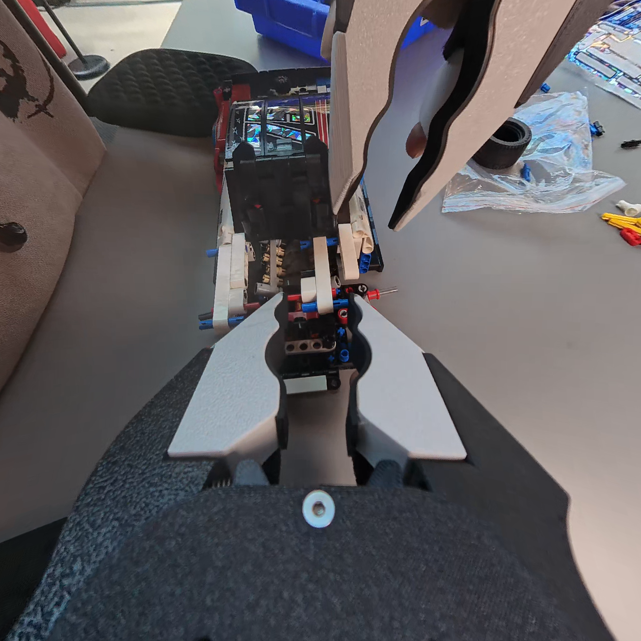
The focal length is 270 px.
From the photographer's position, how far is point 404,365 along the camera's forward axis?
8.7 cm

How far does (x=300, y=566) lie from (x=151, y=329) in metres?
0.192

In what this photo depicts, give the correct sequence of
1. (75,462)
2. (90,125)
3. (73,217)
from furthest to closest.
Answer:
(90,125) → (73,217) → (75,462)

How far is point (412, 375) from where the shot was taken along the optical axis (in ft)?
0.275

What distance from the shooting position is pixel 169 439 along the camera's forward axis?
0.065 metres

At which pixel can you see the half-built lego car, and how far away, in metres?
(277, 194), 0.143 metres

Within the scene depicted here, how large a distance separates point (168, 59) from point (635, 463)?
54.0 cm

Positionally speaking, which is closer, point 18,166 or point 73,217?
point 18,166

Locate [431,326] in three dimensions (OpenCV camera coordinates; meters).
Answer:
(0.077, 0.004, 0.186)

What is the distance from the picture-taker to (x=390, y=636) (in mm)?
37

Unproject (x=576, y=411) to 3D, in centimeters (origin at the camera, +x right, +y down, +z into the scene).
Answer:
(15.3, 5.4, 16.1)

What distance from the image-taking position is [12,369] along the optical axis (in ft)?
0.593

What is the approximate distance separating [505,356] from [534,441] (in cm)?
5.1

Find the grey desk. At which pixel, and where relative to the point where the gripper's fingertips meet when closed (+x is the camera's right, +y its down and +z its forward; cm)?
(485, 329), offset (11.3, 2.1, 3.1)

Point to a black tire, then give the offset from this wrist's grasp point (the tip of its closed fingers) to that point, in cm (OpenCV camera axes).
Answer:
(503, 145), offset (15.6, -13.5, 7.7)

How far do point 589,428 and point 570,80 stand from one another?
385 mm

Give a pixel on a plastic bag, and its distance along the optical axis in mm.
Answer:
(541, 166), 235 mm

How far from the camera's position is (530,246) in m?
0.212

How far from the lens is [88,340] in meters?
0.189

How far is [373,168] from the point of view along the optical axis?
0.255m

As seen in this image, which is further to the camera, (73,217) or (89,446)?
(73,217)
